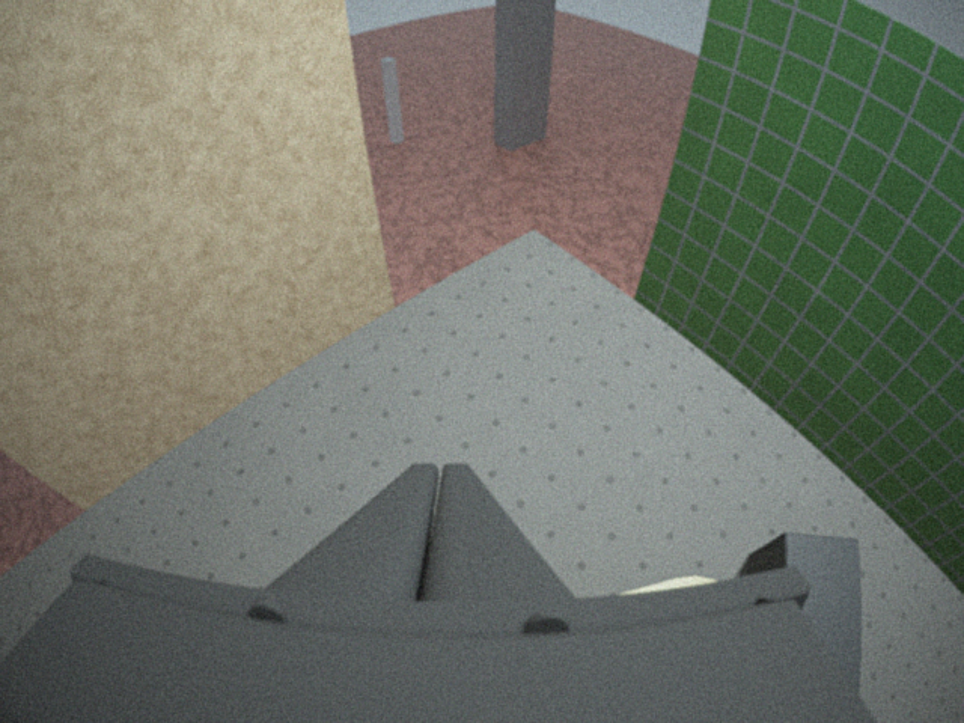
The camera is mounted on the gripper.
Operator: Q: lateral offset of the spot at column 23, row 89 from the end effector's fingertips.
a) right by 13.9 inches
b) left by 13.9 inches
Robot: b
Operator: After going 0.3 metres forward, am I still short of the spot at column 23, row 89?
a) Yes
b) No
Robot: b
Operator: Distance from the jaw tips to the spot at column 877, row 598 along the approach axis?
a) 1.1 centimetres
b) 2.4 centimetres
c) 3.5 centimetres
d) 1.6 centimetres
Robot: c
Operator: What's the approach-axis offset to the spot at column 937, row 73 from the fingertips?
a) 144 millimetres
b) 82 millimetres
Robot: a
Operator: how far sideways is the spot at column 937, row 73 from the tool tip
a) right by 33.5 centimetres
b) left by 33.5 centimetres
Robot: a
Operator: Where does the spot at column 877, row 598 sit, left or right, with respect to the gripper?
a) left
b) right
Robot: b
